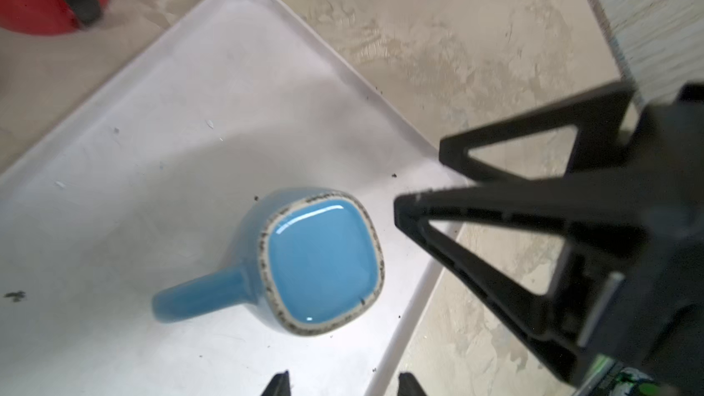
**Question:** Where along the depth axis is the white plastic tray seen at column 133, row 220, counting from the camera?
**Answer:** About 7.2 inches

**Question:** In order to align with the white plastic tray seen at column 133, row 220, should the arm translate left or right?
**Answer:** Left

